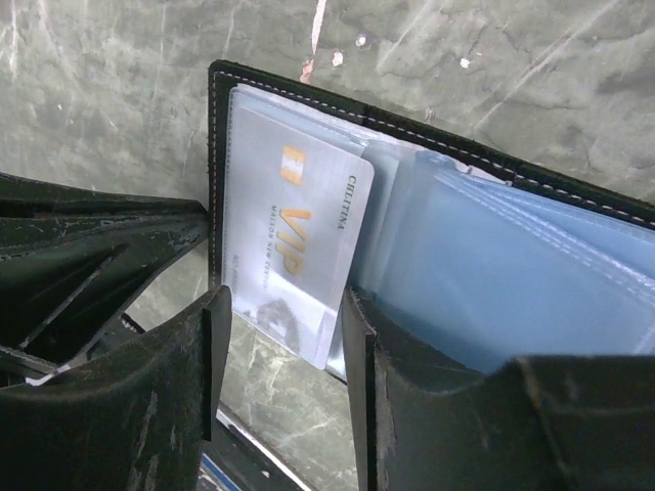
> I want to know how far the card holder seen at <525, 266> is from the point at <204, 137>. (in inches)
4.8
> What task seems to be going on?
The gripper seems to be putting a card into a plastic sleeve or taking it out.
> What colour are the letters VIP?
The letters VIP are a golden orange.
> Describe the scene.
An open dark holder with white stitching and clear plastic sleeves lies on a scuffed grey surface. A silvery card marked VIP sits at one end of it, between the dark gripper fingers. Another dark, angular object is at the left edge.
